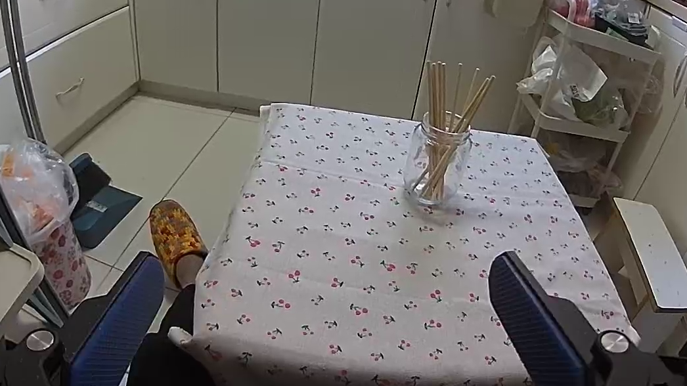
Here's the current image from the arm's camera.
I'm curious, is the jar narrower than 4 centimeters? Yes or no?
No.

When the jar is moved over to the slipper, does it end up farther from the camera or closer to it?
Farther.

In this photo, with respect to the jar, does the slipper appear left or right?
Left.

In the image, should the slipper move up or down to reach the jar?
Up.

